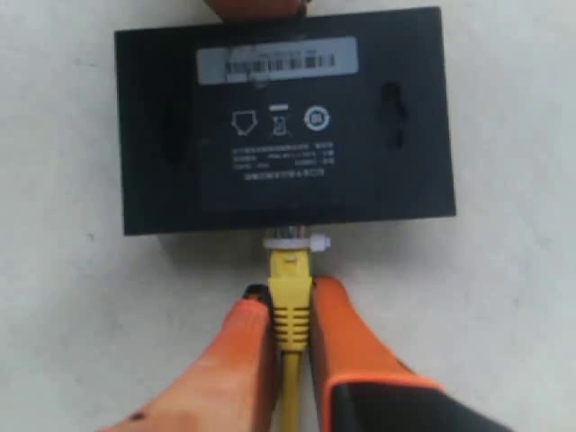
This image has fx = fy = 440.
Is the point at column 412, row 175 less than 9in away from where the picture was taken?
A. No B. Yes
B
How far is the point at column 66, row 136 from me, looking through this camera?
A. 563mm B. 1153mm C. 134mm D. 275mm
C
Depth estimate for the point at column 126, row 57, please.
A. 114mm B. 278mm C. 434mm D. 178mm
A
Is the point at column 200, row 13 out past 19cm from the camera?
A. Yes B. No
B
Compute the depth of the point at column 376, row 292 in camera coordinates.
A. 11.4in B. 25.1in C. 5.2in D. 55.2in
C
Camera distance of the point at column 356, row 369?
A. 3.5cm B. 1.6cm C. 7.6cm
C
